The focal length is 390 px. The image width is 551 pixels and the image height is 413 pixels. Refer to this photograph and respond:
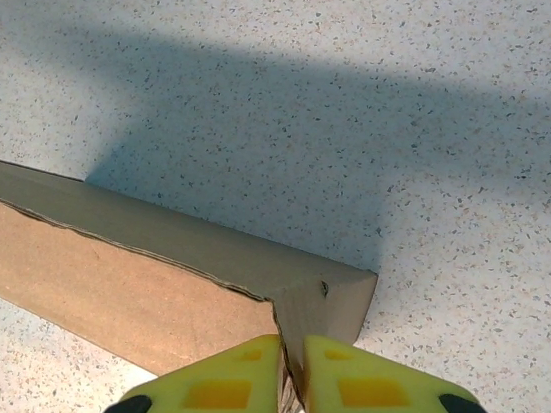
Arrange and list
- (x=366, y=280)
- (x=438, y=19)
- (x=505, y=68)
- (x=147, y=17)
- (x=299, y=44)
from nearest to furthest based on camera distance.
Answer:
1. (x=366, y=280)
2. (x=505, y=68)
3. (x=438, y=19)
4. (x=299, y=44)
5. (x=147, y=17)

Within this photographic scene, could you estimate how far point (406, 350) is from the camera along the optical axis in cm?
25.9

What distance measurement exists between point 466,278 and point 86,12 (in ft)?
1.478

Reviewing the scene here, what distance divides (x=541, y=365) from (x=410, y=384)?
0.750ft

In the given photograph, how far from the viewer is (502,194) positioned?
0.259 metres

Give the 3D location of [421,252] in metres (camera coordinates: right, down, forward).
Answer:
(0.101, 0.032, 0.268)

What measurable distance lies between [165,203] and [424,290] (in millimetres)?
221

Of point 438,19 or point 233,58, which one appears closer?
point 438,19

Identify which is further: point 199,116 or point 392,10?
point 199,116

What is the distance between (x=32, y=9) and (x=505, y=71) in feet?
1.621

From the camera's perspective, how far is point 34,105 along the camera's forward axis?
0.419m

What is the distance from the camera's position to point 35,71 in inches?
16.90

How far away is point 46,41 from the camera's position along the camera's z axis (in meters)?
0.434

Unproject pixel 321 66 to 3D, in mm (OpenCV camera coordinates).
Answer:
(38, -115, 321)

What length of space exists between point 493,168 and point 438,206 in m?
0.045

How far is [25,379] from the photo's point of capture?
352 millimetres

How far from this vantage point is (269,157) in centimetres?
32.0

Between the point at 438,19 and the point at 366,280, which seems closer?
the point at 366,280

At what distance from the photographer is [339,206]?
0.961ft

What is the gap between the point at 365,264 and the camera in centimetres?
27.8

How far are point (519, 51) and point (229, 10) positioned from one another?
245 mm

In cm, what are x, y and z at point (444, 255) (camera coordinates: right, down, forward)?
(11.5, 3.3, 26.3)

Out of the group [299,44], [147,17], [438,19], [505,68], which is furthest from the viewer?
[147,17]
